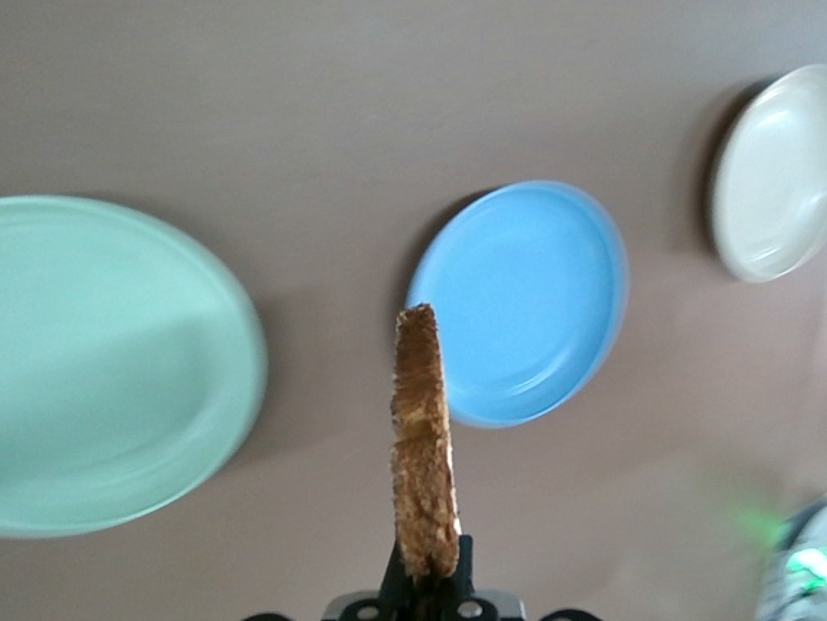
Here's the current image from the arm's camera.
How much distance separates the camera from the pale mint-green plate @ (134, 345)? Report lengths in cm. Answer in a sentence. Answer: The range from the camera to the pale mint-green plate @ (134, 345) is 34.3 cm.
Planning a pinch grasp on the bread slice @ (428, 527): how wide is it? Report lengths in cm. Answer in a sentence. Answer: From the image, the width of the bread slice @ (428, 527) is estimated at 1.3 cm.
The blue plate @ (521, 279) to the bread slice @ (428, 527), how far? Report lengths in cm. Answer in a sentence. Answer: From the blue plate @ (521, 279) to the bread slice @ (428, 527) it is 35.7 cm.
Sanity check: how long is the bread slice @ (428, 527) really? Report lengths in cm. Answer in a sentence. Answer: At its longest, the bread slice @ (428, 527) measures roughly 7.3 cm.
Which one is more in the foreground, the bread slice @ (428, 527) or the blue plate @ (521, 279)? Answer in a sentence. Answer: The bread slice @ (428, 527) and the blue plate @ (521, 279) differ in depth, and the closer of them is the bread slice.
